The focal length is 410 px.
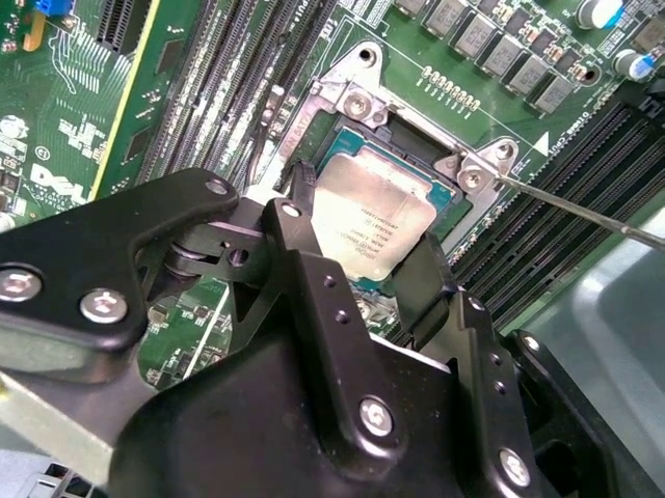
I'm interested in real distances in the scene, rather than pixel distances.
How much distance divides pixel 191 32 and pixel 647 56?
0.440 feet

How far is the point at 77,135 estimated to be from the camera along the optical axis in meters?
0.14

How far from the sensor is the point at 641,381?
130 millimetres

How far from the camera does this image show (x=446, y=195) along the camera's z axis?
0.15 m

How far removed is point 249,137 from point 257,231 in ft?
0.15

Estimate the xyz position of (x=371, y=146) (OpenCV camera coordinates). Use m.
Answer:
(0.013, -0.033, 0.137)

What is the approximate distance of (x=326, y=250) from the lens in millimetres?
151

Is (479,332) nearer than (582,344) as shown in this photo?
Yes

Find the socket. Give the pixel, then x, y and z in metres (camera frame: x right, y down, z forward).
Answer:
(445, 198), at (0.041, -0.017, 0.147)

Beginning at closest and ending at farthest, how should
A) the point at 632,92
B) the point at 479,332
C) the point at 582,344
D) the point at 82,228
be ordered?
the point at 82,228 < the point at 479,332 < the point at 632,92 < the point at 582,344

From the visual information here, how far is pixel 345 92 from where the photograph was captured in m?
0.13

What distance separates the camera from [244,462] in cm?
5.5

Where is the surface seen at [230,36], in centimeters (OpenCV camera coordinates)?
(-3.1, -6.3, 12.4)

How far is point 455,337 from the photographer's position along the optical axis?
106mm

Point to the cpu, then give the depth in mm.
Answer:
(369, 223), 145 mm

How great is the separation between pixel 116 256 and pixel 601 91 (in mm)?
145

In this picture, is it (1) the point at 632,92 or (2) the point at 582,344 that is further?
(2) the point at 582,344

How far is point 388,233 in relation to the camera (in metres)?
0.15

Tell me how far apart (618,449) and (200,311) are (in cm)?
15.6
